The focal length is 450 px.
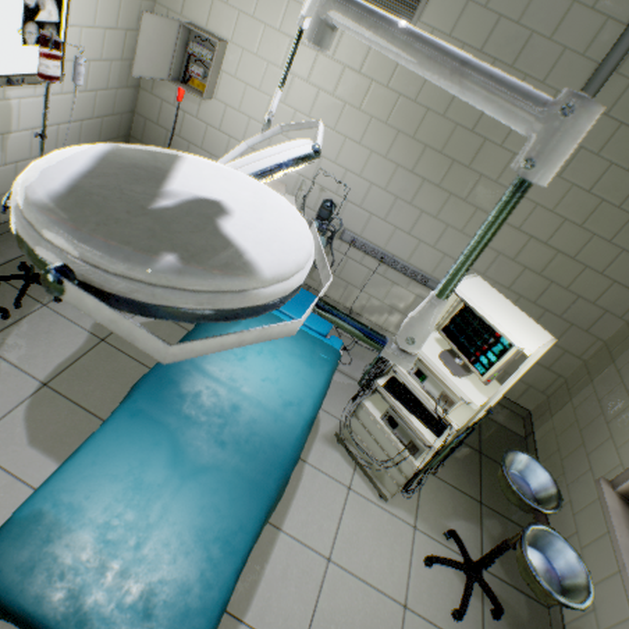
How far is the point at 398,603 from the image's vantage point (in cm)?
273

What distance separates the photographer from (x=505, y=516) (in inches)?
139

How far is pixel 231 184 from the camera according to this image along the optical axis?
104 cm

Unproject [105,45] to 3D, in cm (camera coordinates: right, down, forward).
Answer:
(-168, -216, 336)

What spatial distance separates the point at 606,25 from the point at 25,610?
4.17 m

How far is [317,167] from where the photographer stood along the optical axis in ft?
12.8

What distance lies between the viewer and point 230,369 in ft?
7.44

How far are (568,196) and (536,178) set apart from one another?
3.29 m

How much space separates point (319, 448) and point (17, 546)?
2096 mm

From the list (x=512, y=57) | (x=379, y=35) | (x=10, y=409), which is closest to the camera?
(x=379, y=35)

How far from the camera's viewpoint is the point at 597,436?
3.46 m

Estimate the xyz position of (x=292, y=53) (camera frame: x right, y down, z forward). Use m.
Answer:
(-0.10, -1.26, 2.03)

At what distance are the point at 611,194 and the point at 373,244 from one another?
6.21ft

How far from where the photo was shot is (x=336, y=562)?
8.99 ft

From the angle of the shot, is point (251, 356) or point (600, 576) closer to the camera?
point (251, 356)

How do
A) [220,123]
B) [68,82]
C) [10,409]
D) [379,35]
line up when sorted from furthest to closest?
[220,123] > [68,82] > [10,409] > [379,35]

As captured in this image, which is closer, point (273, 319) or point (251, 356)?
point (251, 356)

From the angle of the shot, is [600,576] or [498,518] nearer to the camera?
[600,576]

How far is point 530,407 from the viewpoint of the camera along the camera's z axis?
14.7 ft

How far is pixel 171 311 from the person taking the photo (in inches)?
29.2

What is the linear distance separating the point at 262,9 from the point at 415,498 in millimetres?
3929

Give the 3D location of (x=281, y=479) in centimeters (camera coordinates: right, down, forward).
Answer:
(-14, 68, 195)

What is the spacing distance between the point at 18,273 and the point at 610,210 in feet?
14.8
